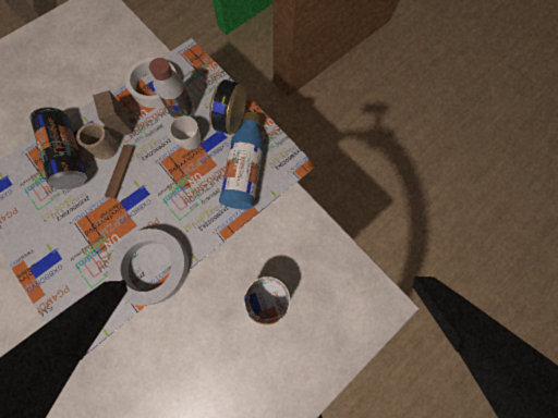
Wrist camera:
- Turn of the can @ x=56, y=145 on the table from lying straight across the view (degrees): 65
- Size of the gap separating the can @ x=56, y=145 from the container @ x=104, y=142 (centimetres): 1.3
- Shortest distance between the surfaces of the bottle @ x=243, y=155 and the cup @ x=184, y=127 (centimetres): 5.7
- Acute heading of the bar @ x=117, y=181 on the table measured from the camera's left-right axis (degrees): 79
